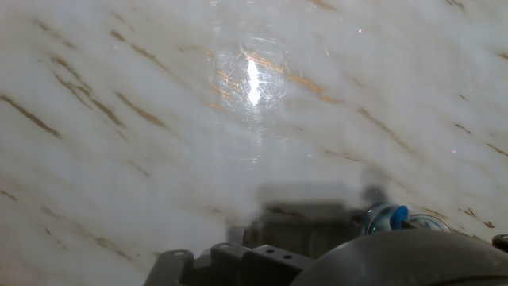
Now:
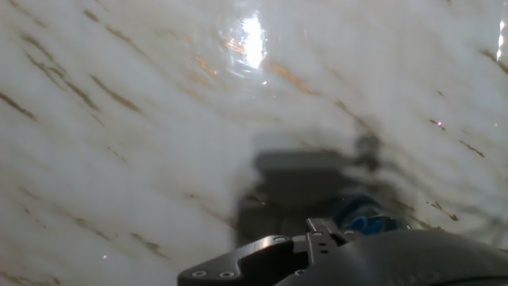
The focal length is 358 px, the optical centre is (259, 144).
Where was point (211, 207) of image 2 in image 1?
[236, 222]
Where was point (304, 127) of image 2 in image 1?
[327, 135]
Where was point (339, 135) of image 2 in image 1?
[363, 142]
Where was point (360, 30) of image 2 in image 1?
[377, 39]
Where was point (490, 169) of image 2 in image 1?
out of view
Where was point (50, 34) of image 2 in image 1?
[78, 54]
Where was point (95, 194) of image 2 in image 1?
[118, 211]
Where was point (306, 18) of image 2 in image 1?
[324, 30]
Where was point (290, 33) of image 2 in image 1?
[308, 45]
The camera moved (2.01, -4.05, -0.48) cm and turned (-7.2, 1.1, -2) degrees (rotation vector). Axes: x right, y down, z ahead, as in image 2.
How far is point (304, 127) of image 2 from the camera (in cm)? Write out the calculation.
In image 1: (327, 135)
Lens distortion: small
With the camera's turn undone = (327, 135) rotated by (7.2, -1.1, 2) degrees = (322, 92)
Parallax in y = 92 - 127 = -35 px
Pixels from centre = 92 - 144 = -52 px
Depth = (focal length * move down - pixels from centre * move ahead) / parallax = (358 * (-4.05) - (-52) * (-0.48)) / (-35) = (-1449.9 - 24.96) / (-35) = -1474.86 / (-35) = 42.1 cm
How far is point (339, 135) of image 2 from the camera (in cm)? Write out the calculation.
In image 1: (363, 142)
Lens distortion: small
With the camera's turn undone = (363, 142) rotated by (7.2, -1.1, 2) degrees = (357, 100)
Parallax in y = 100 - 135 = -35 px
Pixels from centre = 100 - 144 = -44 px
Depth = (focal length * move down - pixels from centre * move ahead) / parallax = (358 * (-4.05) - (-44) * (-0.48)) / (-35) = (-1449.9 - 21.12) / (-35) = -1471.02 / (-35) = 42.0 cm
